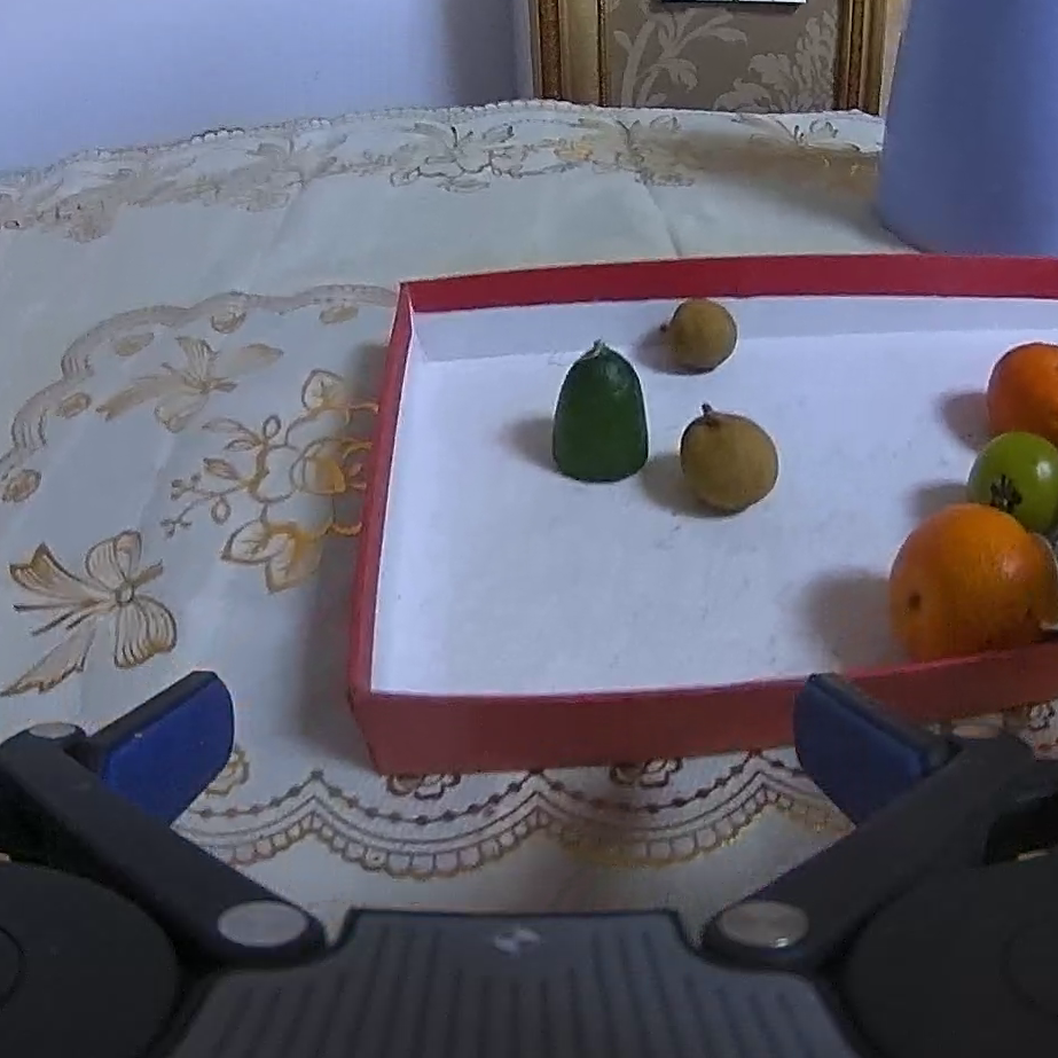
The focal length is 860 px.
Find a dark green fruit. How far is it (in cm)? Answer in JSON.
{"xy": [598, 422], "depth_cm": 25.7}
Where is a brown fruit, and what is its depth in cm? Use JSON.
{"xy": [726, 457], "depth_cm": 24.1}
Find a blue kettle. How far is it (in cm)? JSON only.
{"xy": [1026, 60], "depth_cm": 31.1}
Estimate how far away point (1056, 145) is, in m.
0.33
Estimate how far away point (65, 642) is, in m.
0.23
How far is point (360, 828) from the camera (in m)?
0.18
